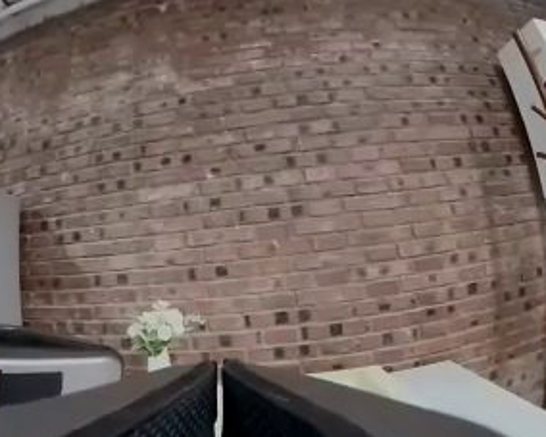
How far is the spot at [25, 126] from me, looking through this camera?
Close to 97.5 centimeters.
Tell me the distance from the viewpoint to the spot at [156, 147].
99.0 centimeters or so.
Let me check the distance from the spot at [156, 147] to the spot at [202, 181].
My estimate is 22.7 centimeters.
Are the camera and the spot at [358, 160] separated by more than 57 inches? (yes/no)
No.
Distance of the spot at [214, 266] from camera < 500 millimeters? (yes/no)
No.
